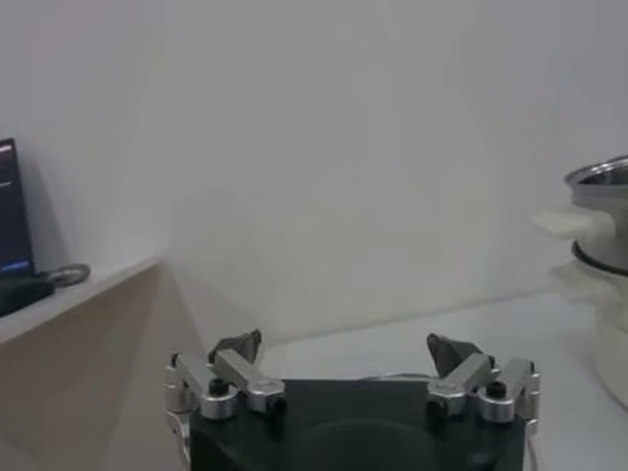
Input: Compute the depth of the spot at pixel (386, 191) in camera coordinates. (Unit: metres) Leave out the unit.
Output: 0.67
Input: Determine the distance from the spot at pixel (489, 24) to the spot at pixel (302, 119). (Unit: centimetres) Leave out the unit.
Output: 31
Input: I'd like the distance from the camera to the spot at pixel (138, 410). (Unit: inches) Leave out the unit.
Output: 32
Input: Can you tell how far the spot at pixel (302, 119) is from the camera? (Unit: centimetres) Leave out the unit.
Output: 67
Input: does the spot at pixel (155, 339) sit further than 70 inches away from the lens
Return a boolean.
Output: false
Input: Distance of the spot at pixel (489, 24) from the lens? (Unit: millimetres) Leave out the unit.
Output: 608
